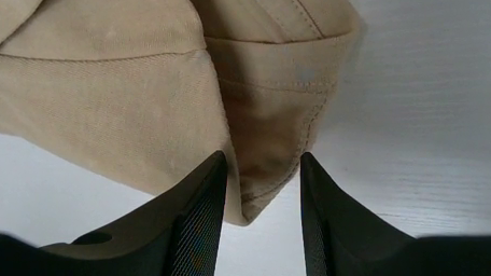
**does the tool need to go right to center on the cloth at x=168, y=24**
no

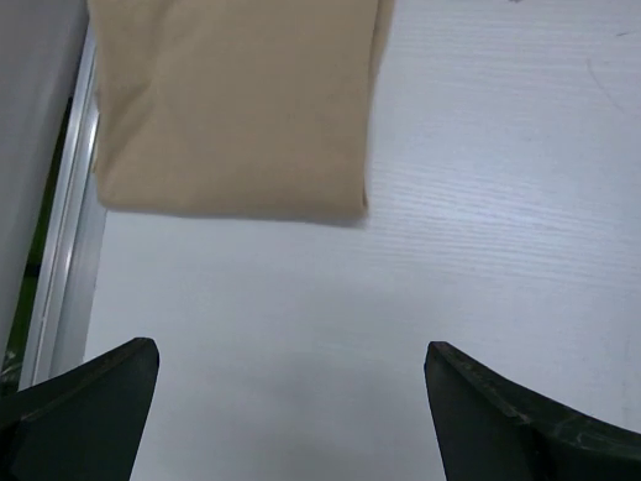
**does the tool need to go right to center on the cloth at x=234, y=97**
no

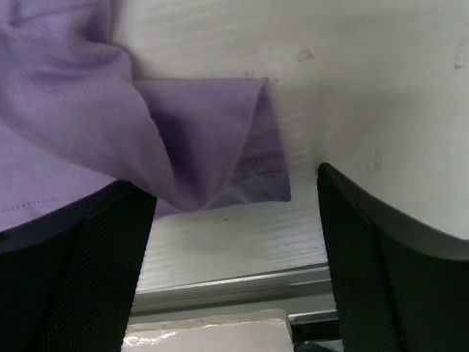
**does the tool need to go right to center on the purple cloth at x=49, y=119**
no

